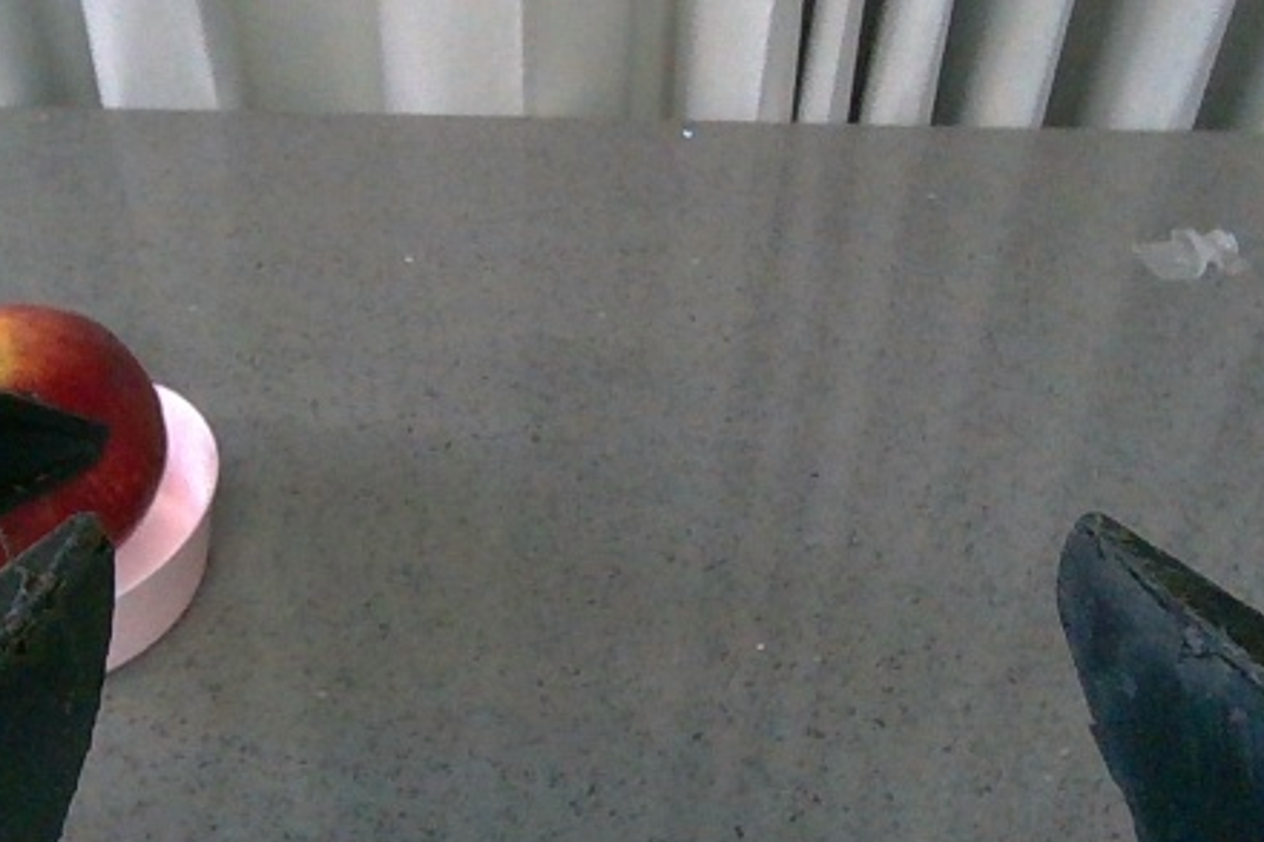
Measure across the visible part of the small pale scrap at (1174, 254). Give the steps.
Physical size ≈ 5.4 cm
Opposite edges: (1136, 254), (1239, 254)
Apparent size = 1239 - 1136 = 103 px
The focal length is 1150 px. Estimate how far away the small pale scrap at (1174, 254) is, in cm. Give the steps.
Depth = focal length × physical size / apparent size = 1150 × 5.4 / 103 = 60.3 cm
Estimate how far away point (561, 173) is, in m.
0.654
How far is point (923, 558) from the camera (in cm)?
40.8
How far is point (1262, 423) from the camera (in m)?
0.470
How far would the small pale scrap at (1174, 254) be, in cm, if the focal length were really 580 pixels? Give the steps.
Depth = focal length × physical size / apparent size = 580 × 5.4 / 103 = 30.4 cm
